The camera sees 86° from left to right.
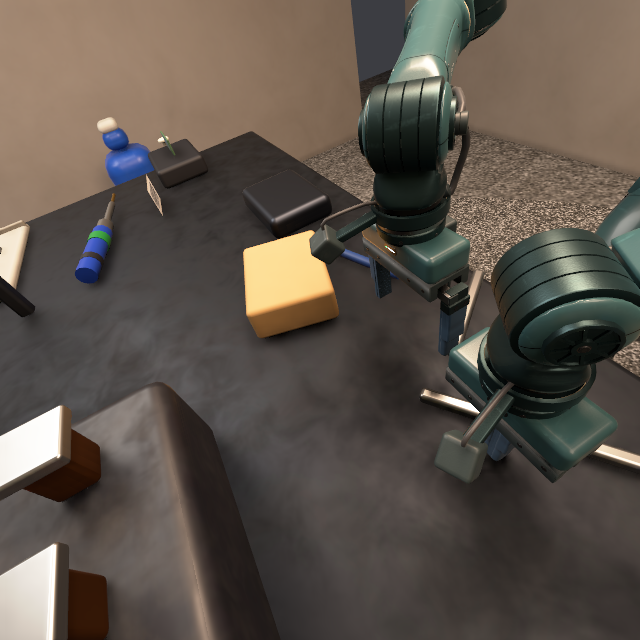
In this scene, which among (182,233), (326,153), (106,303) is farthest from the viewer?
(326,153)

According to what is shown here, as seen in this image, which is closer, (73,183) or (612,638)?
(612,638)

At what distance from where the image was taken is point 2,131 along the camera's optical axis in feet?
5.707

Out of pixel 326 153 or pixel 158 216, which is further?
pixel 326 153

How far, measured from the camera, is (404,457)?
36.6cm

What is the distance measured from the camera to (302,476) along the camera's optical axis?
37.5 centimetres

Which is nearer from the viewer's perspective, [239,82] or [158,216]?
[158,216]

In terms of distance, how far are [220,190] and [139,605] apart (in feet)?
2.938

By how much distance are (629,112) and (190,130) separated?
228.9cm

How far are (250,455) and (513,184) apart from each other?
199.8cm

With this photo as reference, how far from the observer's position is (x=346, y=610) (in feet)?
0.960

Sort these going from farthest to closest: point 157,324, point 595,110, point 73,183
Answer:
point 73,183
point 595,110
point 157,324

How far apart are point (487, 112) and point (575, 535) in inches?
100.31

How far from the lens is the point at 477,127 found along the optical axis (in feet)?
7.515

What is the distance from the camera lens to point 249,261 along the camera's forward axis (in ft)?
1.853

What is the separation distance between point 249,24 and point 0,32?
1183 mm

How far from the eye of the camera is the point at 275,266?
0.541 m

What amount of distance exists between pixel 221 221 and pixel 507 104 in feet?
6.899

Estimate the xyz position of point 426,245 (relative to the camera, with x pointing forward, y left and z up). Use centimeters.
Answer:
(30.3, -9.4, 6.6)

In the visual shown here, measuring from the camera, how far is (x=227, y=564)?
0.253 metres

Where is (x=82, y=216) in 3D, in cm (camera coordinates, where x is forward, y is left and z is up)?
(99.6, 69.0, 30.1)

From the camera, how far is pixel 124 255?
0.789 m

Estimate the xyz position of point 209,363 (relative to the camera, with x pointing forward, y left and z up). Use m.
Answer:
(0.513, 0.165, -0.065)
